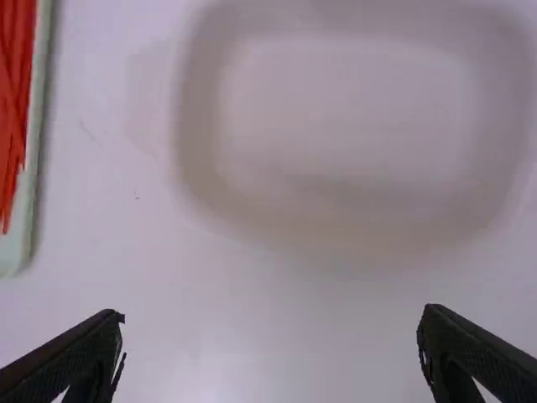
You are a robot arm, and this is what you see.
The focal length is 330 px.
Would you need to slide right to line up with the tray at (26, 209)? No
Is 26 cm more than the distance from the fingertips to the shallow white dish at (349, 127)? Yes
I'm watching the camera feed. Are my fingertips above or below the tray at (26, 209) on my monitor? Below
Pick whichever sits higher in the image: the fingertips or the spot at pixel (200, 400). The fingertips
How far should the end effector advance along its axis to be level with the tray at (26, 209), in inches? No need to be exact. Roughly 6 in
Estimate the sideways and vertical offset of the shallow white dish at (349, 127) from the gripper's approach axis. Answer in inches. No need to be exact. 2 in right, 1 in up
